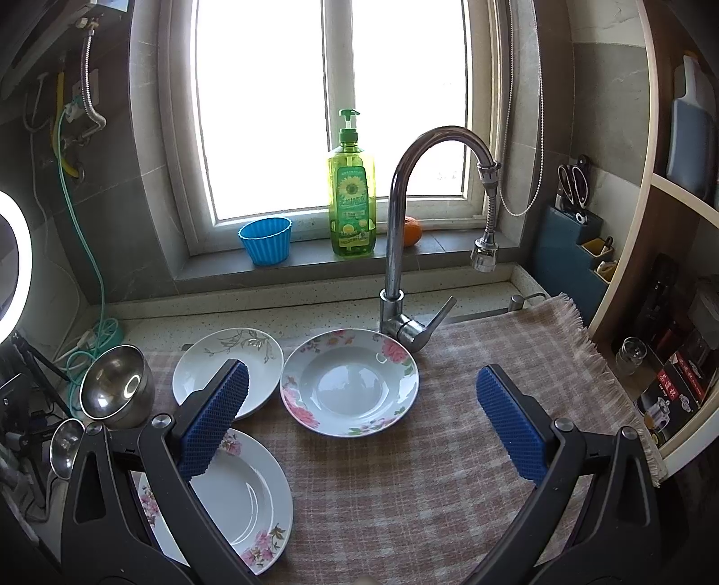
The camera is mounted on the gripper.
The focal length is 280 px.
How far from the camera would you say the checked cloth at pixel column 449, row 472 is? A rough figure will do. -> 0.25m
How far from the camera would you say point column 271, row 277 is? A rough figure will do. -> 0.54m
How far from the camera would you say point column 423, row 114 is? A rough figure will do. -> 0.56m
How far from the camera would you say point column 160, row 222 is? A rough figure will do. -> 0.45m
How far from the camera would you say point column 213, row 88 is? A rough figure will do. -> 0.42m
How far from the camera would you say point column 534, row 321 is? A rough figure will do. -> 0.45m
